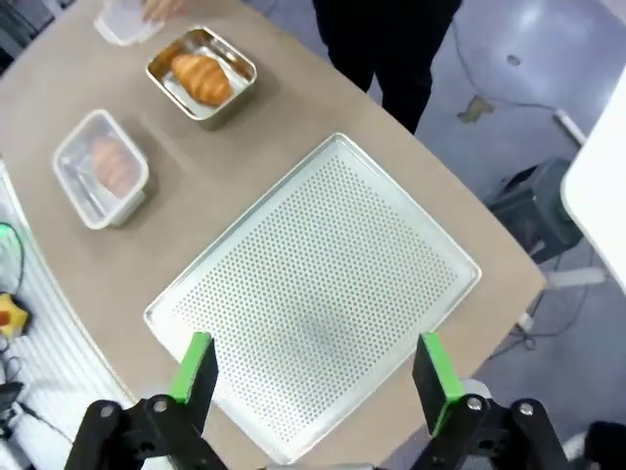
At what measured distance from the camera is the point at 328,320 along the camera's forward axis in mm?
480

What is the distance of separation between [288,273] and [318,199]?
115 mm

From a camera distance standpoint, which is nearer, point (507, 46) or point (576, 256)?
point (576, 256)

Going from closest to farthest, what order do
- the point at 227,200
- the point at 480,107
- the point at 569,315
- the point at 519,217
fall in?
1. the point at 227,200
2. the point at 519,217
3. the point at 569,315
4. the point at 480,107

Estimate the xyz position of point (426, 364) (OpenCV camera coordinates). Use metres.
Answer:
(0.040, 0.044, 0.117)

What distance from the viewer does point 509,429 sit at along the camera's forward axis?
3.22 inches

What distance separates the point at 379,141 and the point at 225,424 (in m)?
0.483

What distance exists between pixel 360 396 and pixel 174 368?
27.3 centimetres

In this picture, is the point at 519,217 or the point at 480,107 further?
the point at 480,107

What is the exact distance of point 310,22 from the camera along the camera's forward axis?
1.605m

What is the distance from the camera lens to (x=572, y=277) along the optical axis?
0.777 m

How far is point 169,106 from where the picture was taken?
544 mm

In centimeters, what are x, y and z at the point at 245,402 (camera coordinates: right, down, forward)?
(-9.8, 22.9, 46.2)

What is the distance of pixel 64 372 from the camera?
0.607 m

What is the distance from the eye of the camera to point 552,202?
0.970m

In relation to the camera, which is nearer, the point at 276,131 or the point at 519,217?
the point at 276,131

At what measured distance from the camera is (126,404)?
59.4 centimetres

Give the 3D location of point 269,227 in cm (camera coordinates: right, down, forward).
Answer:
(-6.3, -2.0, 50.4)

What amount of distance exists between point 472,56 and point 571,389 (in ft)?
5.677

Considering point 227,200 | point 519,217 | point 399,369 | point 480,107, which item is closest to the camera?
point 399,369

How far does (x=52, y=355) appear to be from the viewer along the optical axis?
614mm

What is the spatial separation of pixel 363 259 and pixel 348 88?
0.917ft

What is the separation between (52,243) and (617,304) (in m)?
2.182
